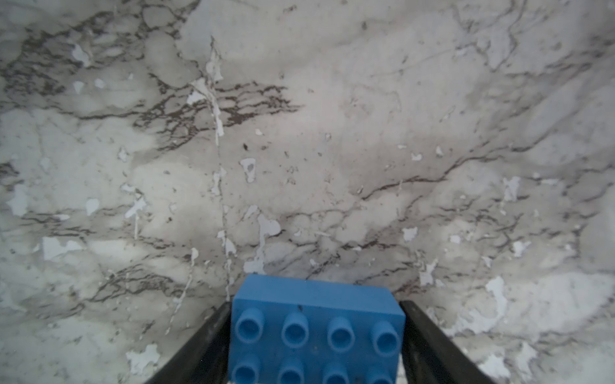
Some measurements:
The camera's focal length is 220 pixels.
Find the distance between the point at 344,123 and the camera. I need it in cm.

I'd say 9 cm.

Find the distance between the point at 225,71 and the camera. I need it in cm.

I'd say 9 cm.

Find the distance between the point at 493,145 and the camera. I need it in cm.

I'd say 9 cm.

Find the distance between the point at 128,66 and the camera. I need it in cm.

I'd say 9 cm.

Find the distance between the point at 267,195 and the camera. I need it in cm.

I'd say 10 cm.

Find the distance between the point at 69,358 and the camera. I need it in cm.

I'd say 10 cm.

